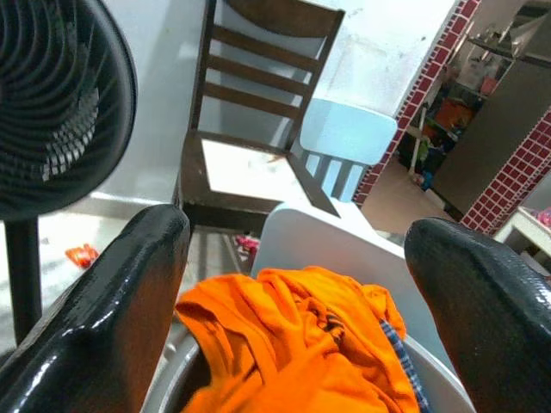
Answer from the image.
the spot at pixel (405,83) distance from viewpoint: 125 centimetres.
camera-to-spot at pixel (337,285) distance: 39 centimetres.
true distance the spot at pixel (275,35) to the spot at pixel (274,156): 36 centimetres.
